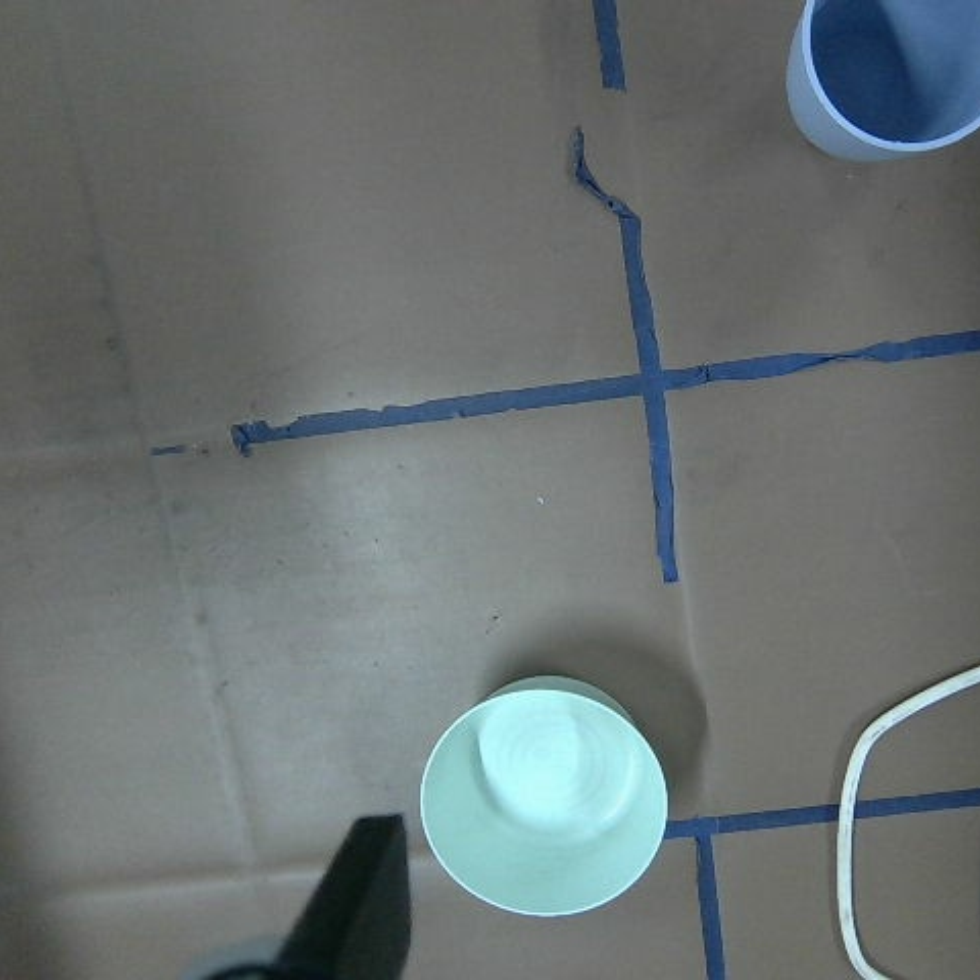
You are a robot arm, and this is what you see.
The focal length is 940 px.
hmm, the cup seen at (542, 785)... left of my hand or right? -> Left
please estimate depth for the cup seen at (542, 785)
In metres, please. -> 0.496 metres
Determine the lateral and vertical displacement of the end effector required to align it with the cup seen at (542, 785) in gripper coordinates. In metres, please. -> Left: 0.055 metres and down: 0.128 metres
